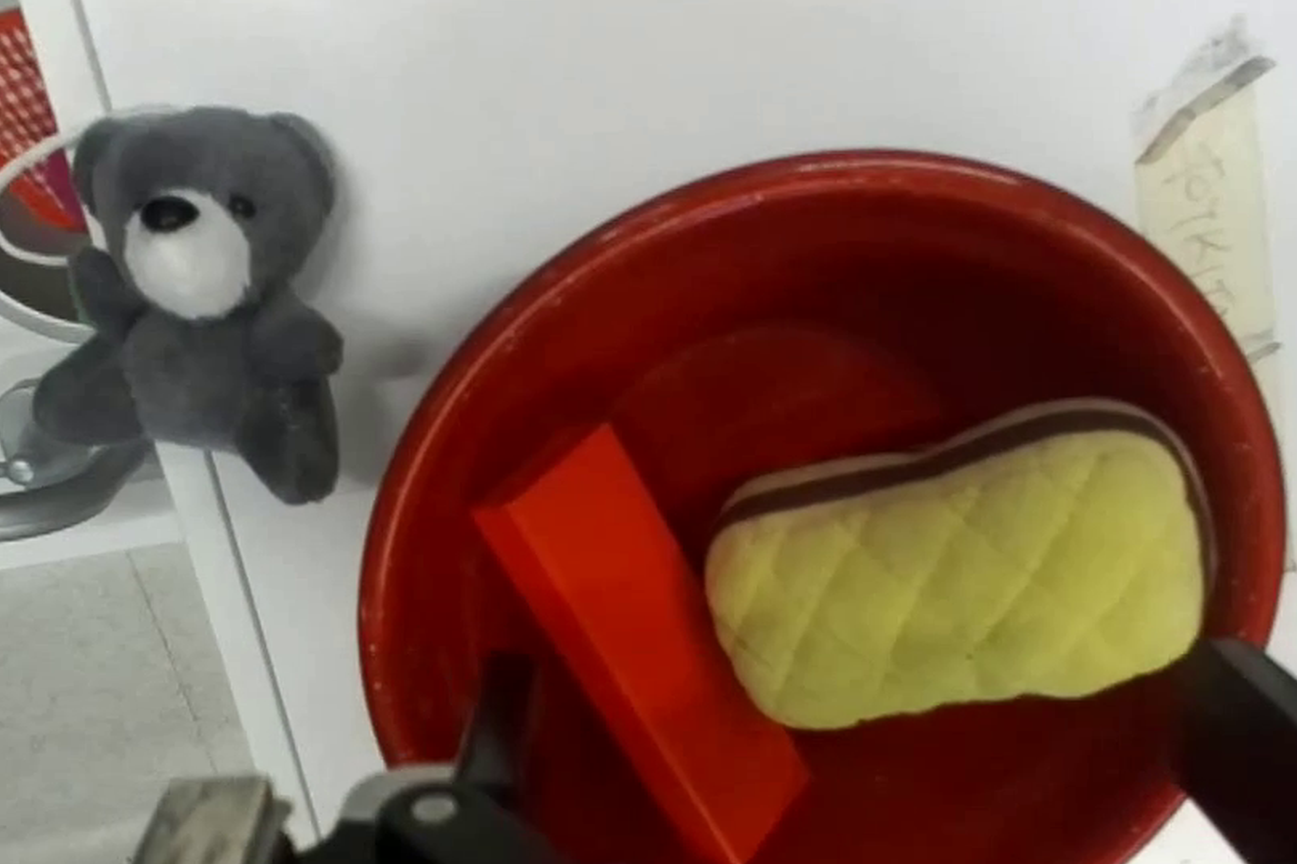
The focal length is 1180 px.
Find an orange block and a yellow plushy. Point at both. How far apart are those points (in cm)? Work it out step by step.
Orange block: at (574, 526), depth ≈ 21.4 cm
Yellow plushy: at (973, 569), depth ≈ 19.5 cm
Offset in the image plane ≈ 6.8 cm
Depth offset = 21.4 - 19.5 = 1.9 cm
Total distance = √(offset in the image plane² + depth offset²) = √(6.8² + 1.9²) = 7.1 cm
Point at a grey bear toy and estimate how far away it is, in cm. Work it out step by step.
Position in the image: (204, 181)
Opposite edges: (184, 443), (240, 111)
Size in pixels = √((240 - 184)² + (443 - 111)²) = 337 px
Real size ≈ 5.6 cm
Distance = focal length · real size / size in pixels = 1180 · 5.6 / 337 = 19.6 cm
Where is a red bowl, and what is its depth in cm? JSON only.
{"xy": [839, 302], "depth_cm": 22.5}
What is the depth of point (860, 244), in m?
0.201
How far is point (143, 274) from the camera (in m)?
0.179
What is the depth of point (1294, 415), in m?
0.252
